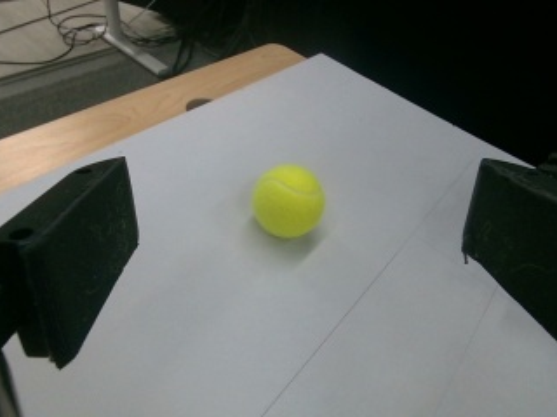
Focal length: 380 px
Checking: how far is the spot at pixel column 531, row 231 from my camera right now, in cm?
approx. 8 cm
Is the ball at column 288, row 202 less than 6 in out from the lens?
no
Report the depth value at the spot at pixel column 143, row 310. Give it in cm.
approx. 29 cm
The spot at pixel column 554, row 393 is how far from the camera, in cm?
approx. 30 cm
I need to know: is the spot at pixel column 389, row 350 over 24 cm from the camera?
yes
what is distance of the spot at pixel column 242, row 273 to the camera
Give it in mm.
approx. 324 mm
